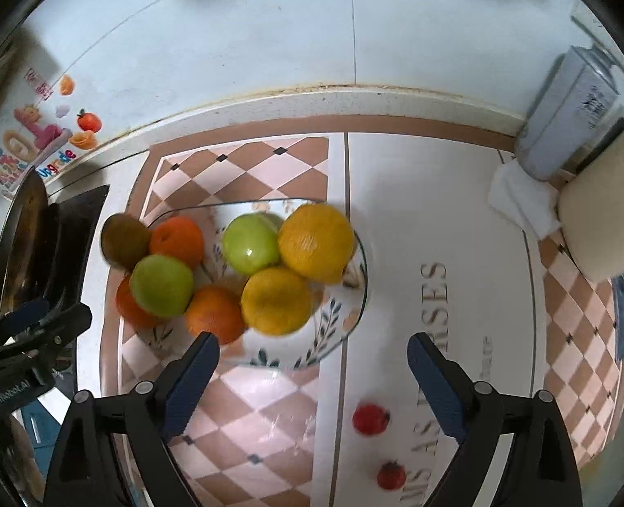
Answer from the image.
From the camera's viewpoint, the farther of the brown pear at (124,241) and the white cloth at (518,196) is the white cloth.
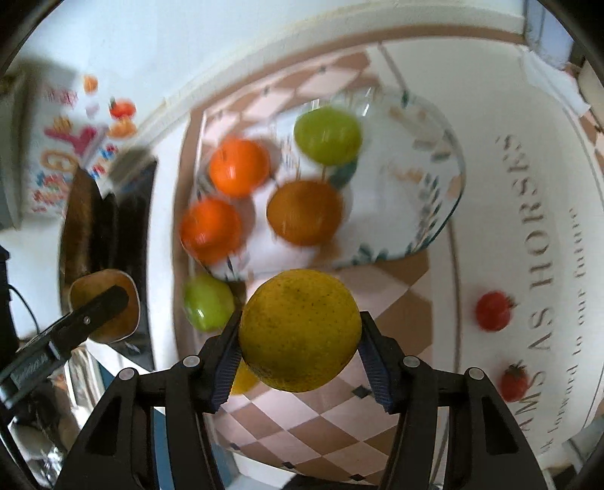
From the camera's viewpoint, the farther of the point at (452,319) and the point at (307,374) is the point at (452,319).
